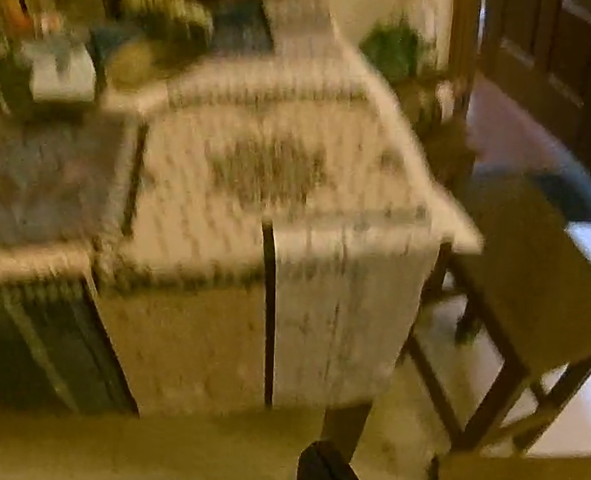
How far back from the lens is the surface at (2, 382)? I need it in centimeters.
42.7 centimeters.
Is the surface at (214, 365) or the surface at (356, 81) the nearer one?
The surface at (214, 365).
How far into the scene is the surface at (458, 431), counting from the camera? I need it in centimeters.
84.8 centimeters.
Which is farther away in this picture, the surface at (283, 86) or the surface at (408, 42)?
The surface at (408, 42).
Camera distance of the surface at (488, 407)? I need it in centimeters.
73.1 centimeters.
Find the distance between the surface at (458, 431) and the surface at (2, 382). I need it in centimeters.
73.6 centimeters.
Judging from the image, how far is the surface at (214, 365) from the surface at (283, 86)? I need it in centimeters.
28.9 centimeters.
